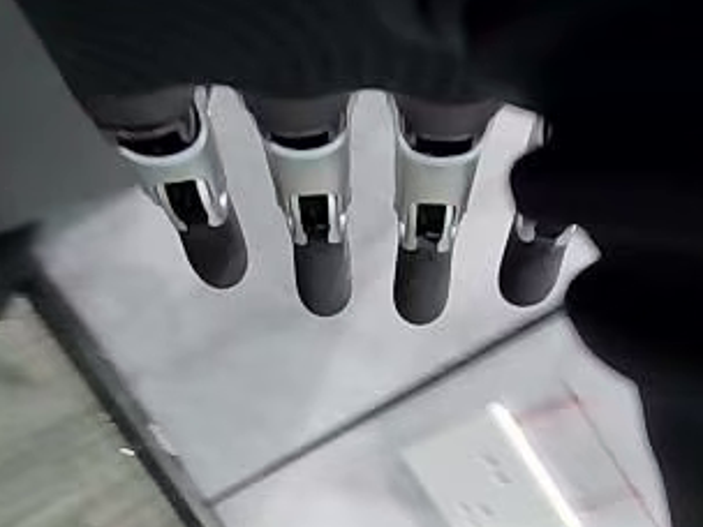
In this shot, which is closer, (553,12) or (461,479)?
(553,12)

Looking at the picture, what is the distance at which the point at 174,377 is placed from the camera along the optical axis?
0.697m

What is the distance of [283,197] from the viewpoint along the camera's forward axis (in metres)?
0.183

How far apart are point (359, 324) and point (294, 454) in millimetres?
170

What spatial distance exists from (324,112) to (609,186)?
9.7 cm

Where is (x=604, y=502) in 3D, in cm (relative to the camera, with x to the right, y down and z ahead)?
(14.2, 13.3, 38.1)

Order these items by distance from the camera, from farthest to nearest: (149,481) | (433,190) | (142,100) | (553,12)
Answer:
(149,481)
(433,190)
(142,100)
(553,12)

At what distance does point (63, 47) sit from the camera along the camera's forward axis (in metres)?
0.099

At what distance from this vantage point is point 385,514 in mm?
526

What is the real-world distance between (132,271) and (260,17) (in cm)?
62.6

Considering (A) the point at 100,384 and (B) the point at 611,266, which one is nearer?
(B) the point at 611,266

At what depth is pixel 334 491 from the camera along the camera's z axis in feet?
1.843

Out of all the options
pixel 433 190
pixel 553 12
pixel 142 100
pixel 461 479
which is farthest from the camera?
pixel 461 479

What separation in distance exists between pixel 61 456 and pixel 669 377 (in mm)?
678

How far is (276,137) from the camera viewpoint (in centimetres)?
16.4

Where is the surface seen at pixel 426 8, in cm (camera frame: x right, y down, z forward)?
(0.7, -2.2, 7.2)

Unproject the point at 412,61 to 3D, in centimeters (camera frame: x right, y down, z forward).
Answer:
(0.7, -2.1, 8.2)

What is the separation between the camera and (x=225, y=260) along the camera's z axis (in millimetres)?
182

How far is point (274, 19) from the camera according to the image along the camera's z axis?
0.268ft

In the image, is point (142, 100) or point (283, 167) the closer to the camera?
point (142, 100)

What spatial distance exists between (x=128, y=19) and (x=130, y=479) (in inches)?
25.88

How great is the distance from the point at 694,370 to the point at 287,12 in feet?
0.173

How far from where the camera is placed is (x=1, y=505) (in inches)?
23.84
